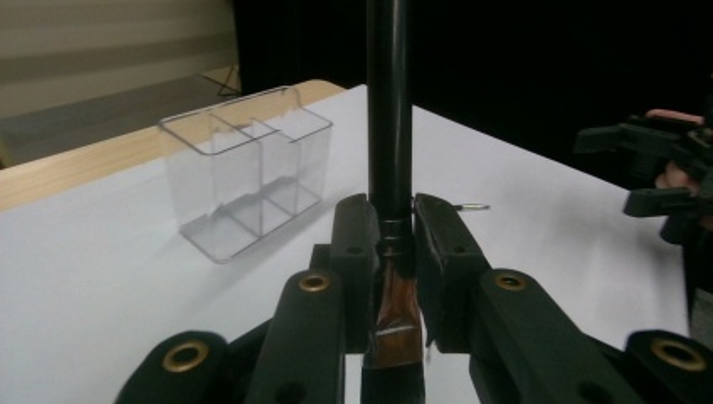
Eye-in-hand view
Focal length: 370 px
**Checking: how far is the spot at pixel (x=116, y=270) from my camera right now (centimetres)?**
26.5

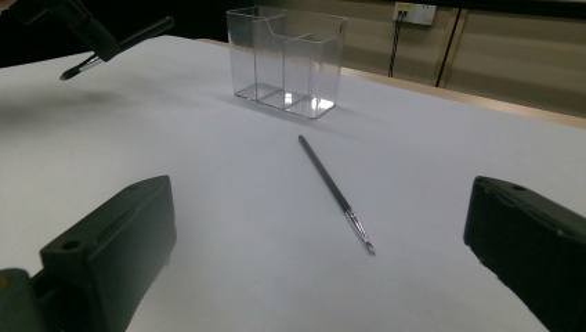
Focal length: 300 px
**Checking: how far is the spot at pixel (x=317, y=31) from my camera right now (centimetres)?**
33.8

